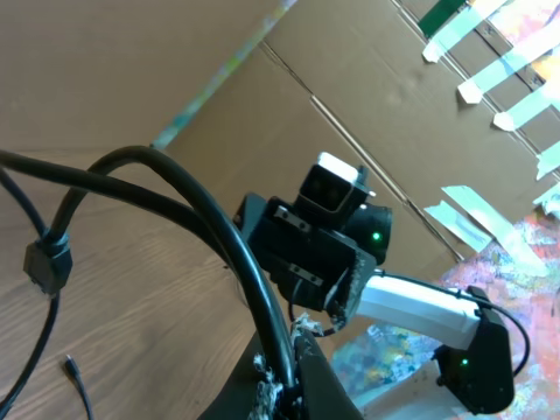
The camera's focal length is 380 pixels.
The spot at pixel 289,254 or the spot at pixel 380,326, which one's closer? The spot at pixel 289,254.
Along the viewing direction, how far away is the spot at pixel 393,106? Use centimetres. 97.7 cm.
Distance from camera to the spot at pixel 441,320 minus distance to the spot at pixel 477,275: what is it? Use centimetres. -55.2 cm.
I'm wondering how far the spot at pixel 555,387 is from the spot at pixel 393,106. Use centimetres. 86.5 cm.
